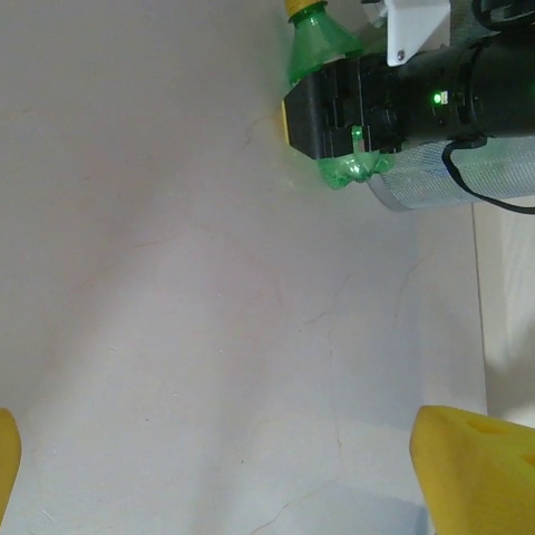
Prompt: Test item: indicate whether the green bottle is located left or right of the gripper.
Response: From the hand's current position, the green bottle is to the right.

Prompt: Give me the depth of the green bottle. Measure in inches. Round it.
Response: In camera coordinates, the green bottle has a depth of 13 inches.

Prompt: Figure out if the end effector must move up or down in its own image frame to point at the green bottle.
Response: To face the green bottle head-on, the arm should shift in its camera frame up.

